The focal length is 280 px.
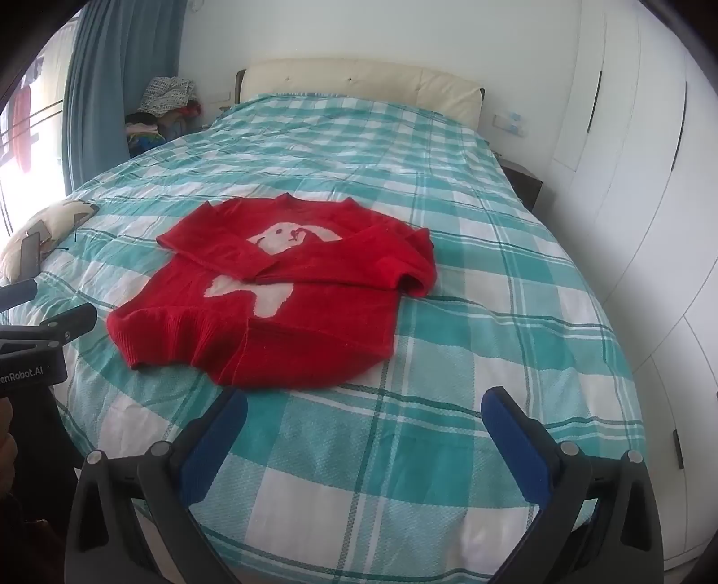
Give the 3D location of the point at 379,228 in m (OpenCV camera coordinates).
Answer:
(0.027, -0.122, 0.410)

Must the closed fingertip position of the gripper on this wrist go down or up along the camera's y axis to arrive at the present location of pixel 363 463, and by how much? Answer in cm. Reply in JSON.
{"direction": "down", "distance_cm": 9.6}

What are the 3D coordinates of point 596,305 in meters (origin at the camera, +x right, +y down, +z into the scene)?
(0.422, -0.007, 0.367)

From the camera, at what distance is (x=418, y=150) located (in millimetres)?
1070

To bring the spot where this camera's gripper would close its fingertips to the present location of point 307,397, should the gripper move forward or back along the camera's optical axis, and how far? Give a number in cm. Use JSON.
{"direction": "forward", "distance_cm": 11.2}

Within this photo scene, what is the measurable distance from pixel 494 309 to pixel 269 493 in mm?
358

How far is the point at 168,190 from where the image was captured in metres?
0.564

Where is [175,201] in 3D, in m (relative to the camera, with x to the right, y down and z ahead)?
(-0.453, -0.261, 0.519)

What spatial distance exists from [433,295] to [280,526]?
1.094ft

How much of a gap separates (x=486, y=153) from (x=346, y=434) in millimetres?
1513

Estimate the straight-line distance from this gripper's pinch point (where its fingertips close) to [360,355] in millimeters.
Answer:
125

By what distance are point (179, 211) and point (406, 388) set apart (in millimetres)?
573

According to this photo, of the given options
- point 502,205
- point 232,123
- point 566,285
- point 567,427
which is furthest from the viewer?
point 232,123

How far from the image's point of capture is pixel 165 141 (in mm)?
1532

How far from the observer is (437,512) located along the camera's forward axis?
0.182 meters

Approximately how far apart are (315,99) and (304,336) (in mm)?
1693

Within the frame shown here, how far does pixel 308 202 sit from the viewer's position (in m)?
0.524

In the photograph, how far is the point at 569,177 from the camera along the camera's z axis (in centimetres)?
129.2

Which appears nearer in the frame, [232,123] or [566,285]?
[566,285]

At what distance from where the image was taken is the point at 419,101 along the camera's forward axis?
1.330 m

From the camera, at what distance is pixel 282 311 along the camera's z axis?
12.10 inches

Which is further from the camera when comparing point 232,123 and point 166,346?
point 232,123

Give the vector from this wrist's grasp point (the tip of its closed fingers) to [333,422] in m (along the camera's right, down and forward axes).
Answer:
(-0.027, 0.064, 0.102)

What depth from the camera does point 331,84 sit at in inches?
51.79

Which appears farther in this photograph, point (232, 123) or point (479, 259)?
point (232, 123)

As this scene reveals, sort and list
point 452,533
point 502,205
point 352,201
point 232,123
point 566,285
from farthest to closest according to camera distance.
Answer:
1. point 232,123
2. point 502,205
3. point 352,201
4. point 566,285
5. point 452,533

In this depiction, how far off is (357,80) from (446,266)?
5.333 ft
